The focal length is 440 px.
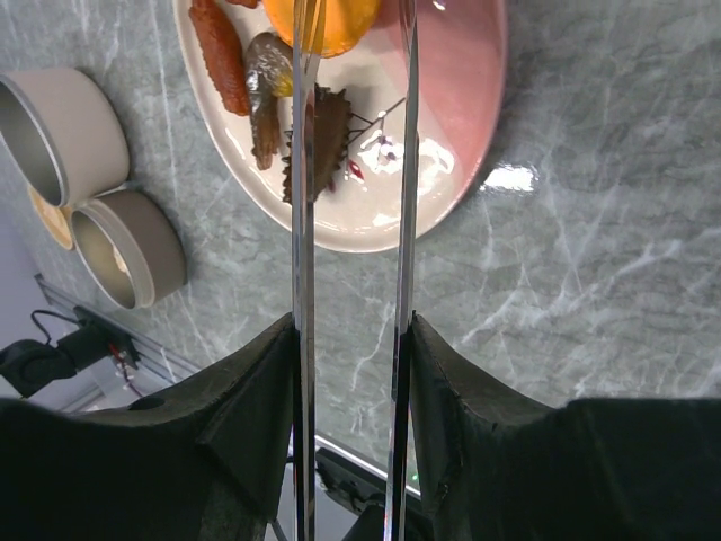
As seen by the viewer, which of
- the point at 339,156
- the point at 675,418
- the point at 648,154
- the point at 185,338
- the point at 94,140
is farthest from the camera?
the point at 185,338

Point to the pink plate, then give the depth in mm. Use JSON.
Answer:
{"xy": [451, 102], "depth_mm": 192}

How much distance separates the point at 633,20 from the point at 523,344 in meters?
0.154

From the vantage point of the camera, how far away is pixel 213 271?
1.363 ft

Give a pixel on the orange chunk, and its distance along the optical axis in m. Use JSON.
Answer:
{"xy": [338, 29], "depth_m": 0.171}

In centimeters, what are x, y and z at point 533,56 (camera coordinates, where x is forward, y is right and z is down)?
(17.2, 6.5, -8.3)

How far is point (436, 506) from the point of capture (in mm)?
83

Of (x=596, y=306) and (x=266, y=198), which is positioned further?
(x=266, y=198)

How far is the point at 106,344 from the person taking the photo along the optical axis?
73.2 cm

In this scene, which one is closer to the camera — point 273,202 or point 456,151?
point 456,151

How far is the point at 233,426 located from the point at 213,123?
0.860ft

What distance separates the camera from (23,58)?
0.464 metres

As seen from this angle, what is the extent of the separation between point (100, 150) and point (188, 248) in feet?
0.366

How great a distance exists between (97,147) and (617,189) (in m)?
0.397

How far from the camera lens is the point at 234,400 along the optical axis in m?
0.079

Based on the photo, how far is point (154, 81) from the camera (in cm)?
33.6

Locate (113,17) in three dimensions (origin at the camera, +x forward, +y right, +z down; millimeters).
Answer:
(331, -193, -190)

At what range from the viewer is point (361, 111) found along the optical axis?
0.223 m

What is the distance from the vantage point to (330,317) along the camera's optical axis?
33.3 centimetres
